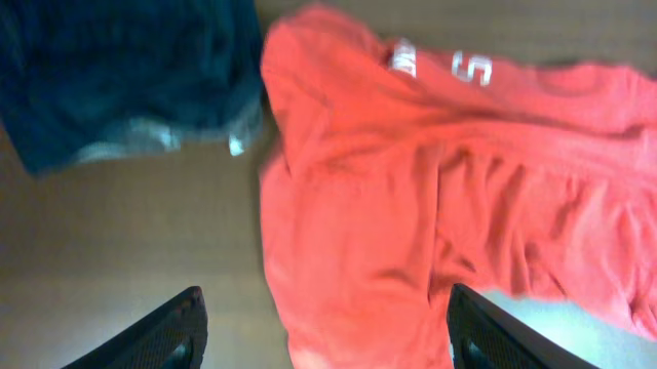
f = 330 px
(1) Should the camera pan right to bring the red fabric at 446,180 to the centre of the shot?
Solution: Yes
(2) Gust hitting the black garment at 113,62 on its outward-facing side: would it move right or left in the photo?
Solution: Right
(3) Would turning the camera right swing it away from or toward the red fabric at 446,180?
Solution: Toward
